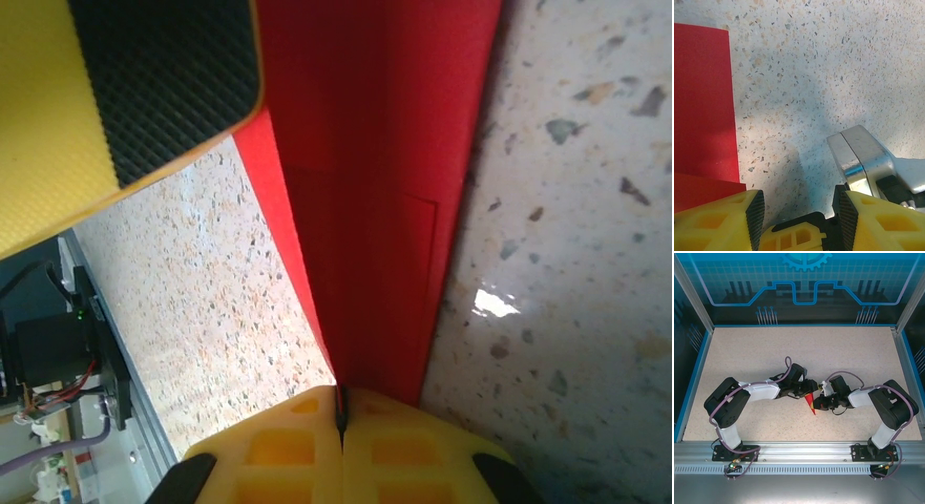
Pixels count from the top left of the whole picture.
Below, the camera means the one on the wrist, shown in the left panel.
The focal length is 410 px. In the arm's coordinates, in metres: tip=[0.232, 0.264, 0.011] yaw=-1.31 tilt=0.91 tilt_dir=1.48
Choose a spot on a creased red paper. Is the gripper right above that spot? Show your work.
Creased red paper: pixel (367, 210)
Where the gripper would land: (361, 399)
Error right in the image ≈ 0.008 m
Error up in the image ≈ 0.045 m
Image right, in the arm's axes = (cos(yaw), sin(yaw)) = (cos(-1.31), sin(-1.31)) = (0.258, -0.966)
Image up, in the arm's axes = (-sin(yaw), cos(yaw)) = (0.966, 0.258)
Move = error right · image right + error up · image up = 0.008 · (0.258, -0.966) + 0.045 · (0.966, 0.258) = (0.046, 0.004) m
Target = tip + move = (0.232, 0.264) + (0.046, 0.004) = (0.278, 0.268) m
Distance to move = √(0.046² + 0.004²) = 0.046 m
Lined up (within 0.02 m)? 0.046 ≥ 0.02, so no
